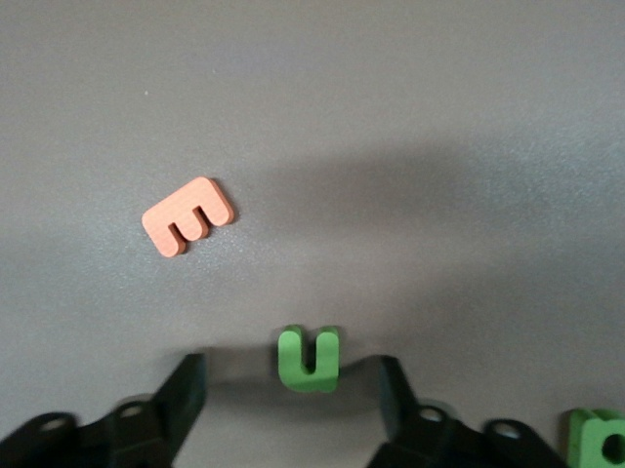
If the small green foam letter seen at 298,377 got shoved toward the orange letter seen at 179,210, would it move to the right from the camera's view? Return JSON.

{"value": "no"}

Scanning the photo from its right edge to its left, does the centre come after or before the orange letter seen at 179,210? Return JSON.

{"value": "before"}

